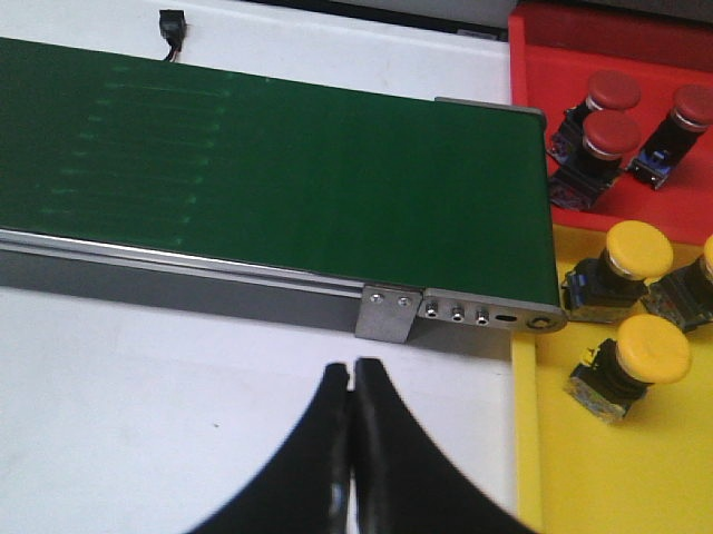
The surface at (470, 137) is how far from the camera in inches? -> Approx. 14.2 in.
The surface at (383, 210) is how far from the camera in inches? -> Approx. 12.8 in.
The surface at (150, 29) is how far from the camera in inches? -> Approx. 19.7 in.
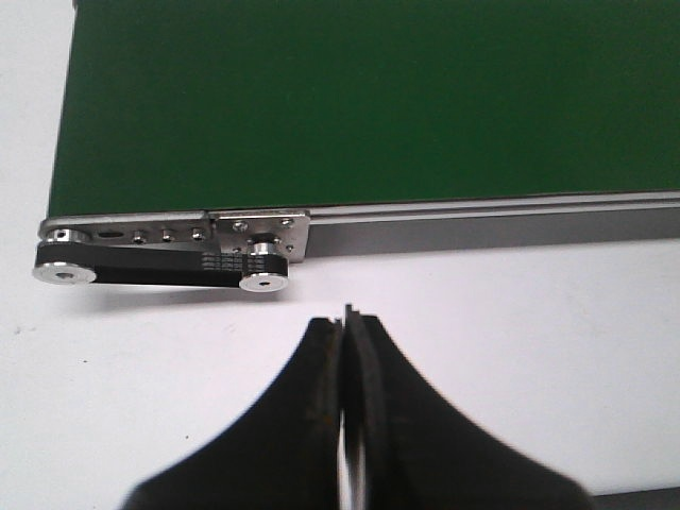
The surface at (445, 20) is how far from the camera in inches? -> Approx. 13.3 in.
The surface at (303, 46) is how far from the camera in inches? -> Approx. 12.6 in.
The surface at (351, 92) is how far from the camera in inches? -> Approx. 12.2 in.
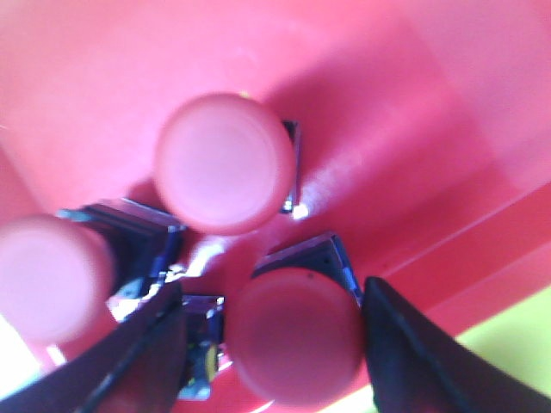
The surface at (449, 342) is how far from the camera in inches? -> Approx. 3.2 in.
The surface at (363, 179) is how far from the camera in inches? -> Approx. 7.2 in.
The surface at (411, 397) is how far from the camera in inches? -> Approx. 3.2 in.
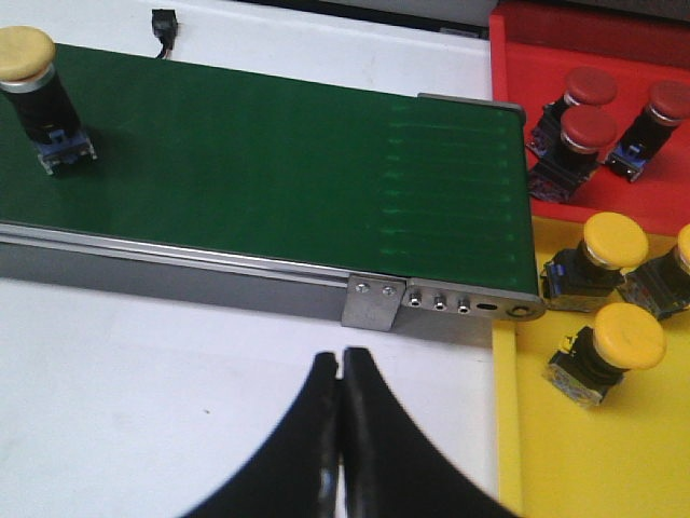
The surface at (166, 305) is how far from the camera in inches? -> Approx. 13.9 in.
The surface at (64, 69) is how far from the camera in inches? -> Approx. 14.3 in.
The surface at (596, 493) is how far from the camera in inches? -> Approx. 12.2 in.
